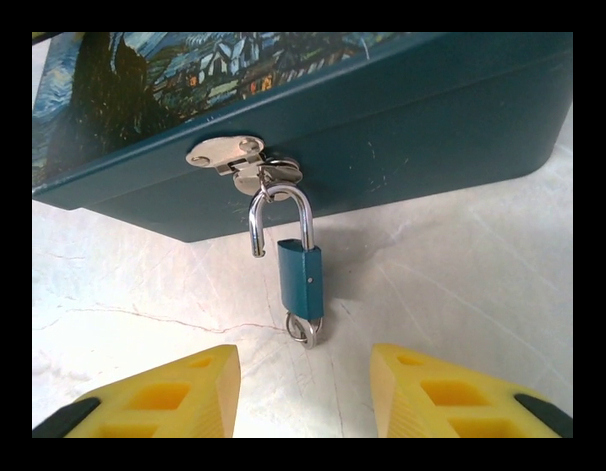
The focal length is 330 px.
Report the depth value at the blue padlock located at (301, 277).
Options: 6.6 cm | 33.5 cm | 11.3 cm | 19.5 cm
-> 11.3 cm
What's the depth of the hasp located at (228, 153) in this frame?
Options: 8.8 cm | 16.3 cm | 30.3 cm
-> 8.8 cm
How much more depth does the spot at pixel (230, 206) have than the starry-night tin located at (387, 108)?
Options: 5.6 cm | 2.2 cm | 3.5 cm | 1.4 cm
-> 5.6 cm
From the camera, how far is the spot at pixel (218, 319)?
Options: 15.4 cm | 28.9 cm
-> 15.4 cm
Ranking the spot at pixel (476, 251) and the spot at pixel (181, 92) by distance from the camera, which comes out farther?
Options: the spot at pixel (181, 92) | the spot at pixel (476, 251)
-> the spot at pixel (476, 251)
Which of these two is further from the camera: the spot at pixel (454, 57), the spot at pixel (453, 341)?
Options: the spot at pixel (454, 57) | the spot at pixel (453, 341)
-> the spot at pixel (453, 341)
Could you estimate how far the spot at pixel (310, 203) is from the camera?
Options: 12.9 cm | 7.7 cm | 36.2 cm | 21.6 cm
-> 12.9 cm
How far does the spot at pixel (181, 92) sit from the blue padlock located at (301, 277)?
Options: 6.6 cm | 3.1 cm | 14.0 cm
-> 6.6 cm
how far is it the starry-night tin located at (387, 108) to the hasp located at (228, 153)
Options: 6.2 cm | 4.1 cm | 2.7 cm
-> 4.1 cm
